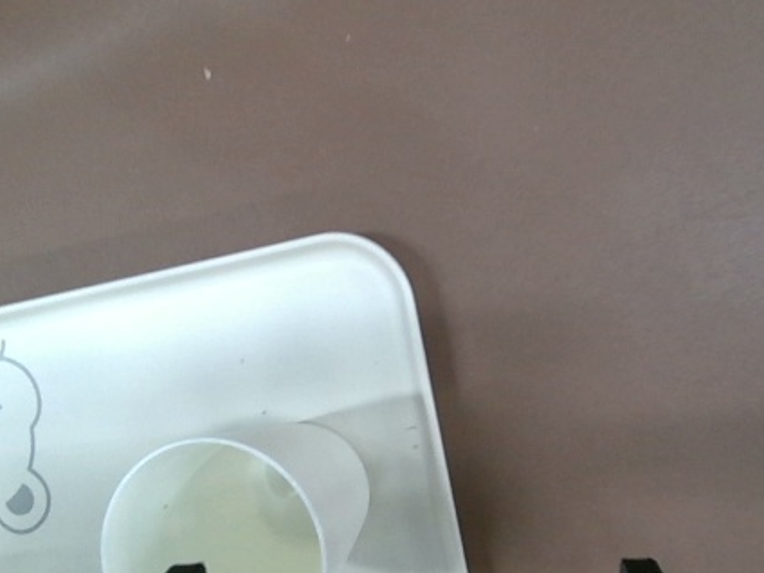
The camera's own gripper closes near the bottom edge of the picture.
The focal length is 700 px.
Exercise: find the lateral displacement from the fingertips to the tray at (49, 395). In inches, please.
7.0 to the left
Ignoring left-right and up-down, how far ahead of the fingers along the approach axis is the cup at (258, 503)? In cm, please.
13.6
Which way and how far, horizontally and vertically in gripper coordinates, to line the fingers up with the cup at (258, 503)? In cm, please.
7.6 to the left; 3.7 down
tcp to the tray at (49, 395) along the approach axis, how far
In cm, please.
15.8
